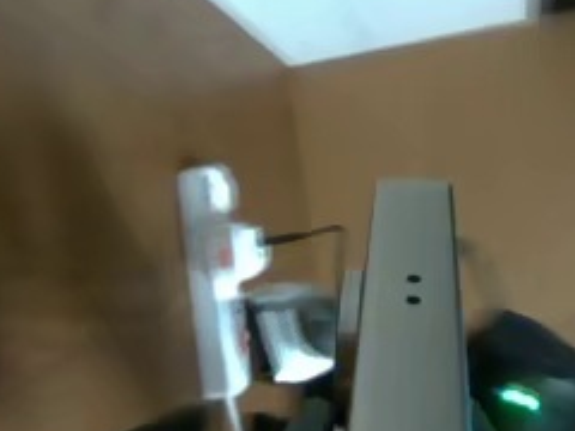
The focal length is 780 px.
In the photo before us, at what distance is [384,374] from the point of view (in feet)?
0.274

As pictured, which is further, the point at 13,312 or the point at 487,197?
the point at 487,197

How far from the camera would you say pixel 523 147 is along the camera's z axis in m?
1.036

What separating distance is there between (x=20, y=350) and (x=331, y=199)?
689 millimetres

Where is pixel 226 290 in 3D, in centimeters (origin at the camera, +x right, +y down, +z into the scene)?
(-5.2, 6.7, 72.3)

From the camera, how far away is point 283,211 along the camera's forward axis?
104.0 cm

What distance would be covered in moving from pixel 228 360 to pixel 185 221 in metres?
0.130

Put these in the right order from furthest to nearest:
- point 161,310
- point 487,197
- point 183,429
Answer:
1. point 487,197
2. point 161,310
3. point 183,429

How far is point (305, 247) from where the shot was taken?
1.094 m

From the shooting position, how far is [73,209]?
0.558 meters

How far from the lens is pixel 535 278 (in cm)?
102.0

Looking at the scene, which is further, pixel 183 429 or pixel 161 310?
pixel 161 310

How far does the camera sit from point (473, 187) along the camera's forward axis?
1057 millimetres

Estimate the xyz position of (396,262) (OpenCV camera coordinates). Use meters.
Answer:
(0.014, 0.006, 0.102)

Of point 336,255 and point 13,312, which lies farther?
point 336,255

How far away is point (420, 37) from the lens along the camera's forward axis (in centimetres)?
107.5

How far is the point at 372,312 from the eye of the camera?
9.3cm

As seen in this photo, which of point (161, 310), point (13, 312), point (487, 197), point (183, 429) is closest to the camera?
point (183, 429)

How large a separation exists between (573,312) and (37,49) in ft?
2.469

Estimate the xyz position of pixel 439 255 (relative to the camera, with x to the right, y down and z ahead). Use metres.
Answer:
(0.020, 0.005, 0.103)

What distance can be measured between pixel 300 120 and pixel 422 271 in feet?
3.482

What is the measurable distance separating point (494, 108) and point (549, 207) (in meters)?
0.156

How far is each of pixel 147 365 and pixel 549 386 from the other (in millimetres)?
361
